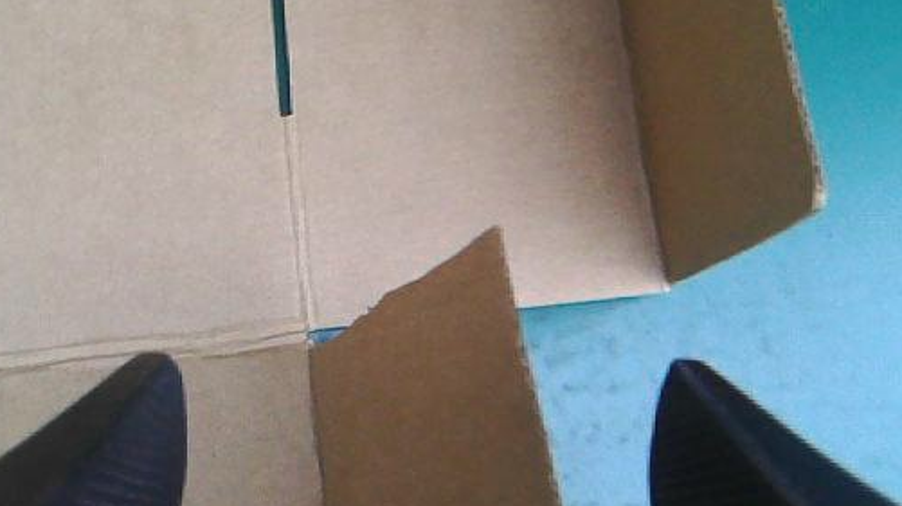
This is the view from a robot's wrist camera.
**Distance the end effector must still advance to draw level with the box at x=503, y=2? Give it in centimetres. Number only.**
17.4

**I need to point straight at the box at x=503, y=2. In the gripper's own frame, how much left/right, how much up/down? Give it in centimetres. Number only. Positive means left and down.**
(-2.7, -2.9)

